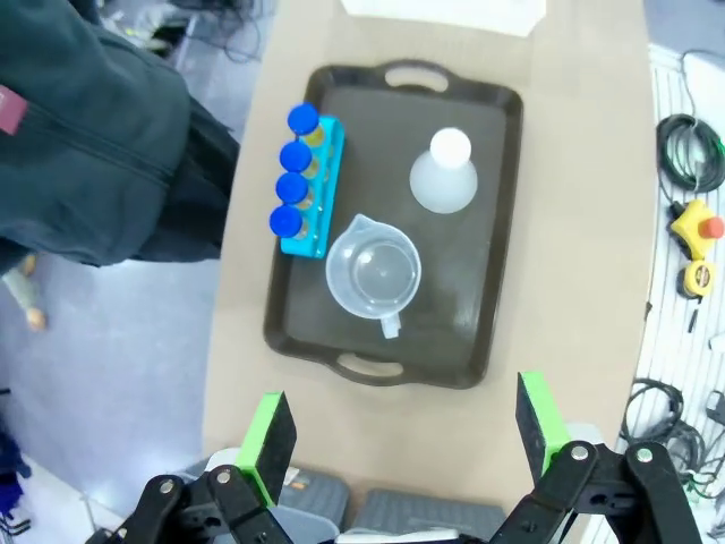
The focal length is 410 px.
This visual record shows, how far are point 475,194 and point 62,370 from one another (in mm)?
2108

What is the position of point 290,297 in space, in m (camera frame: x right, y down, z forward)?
(-0.101, 0.024, 0.540)

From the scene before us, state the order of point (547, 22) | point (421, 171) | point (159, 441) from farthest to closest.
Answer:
point (159, 441) → point (547, 22) → point (421, 171)

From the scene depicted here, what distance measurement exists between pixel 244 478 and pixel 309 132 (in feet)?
1.300

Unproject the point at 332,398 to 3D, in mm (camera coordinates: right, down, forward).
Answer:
(-46, 159, 535)

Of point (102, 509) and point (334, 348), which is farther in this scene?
point (102, 509)

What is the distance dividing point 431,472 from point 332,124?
0.472m

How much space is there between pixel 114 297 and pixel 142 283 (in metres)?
0.179

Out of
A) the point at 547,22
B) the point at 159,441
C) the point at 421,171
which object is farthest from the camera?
the point at 159,441

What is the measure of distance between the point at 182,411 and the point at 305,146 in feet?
4.901

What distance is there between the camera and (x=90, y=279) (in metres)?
1.620

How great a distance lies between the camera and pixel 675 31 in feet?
4.054

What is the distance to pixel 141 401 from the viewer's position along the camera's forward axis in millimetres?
1573

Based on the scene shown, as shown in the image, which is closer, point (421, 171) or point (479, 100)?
point (421, 171)

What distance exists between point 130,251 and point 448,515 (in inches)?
23.76

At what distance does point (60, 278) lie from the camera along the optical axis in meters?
1.653

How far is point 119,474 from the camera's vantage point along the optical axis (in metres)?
1.596

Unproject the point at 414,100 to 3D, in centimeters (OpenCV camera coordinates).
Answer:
(6.4, -24.1, 51.8)

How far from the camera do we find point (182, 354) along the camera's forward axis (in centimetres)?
154.1

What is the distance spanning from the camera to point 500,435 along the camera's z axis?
1.651 ft

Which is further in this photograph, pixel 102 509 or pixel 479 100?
pixel 102 509

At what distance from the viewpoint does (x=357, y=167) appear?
52.7cm

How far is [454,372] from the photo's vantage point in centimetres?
50.6
